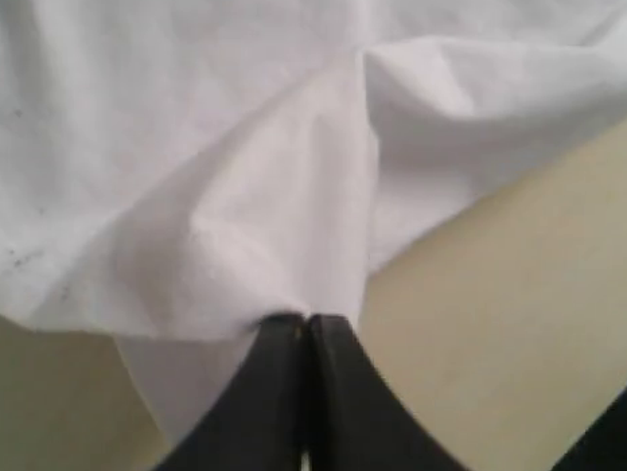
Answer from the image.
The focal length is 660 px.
Out of the surface at (409, 269) and the surface at (433, 57), closest to the camera is the surface at (433, 57).
The distance between the lens and the surface at (448, 76) is 20.7 cm.
In this image, the depth of the surface at (148, 50) is roughly 18.8 cm.
The z-distance from the camera to the surface at (272, 429) is 8.1 cm.
The camera's distance to the surface at (404, 230) comes out to 22.7 cm.
